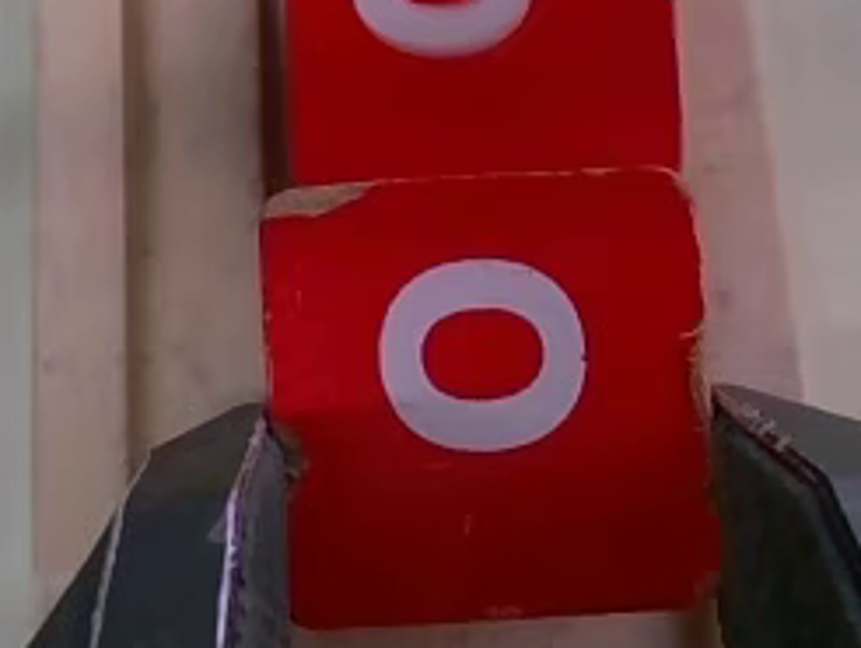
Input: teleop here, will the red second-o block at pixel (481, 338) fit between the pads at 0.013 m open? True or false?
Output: false
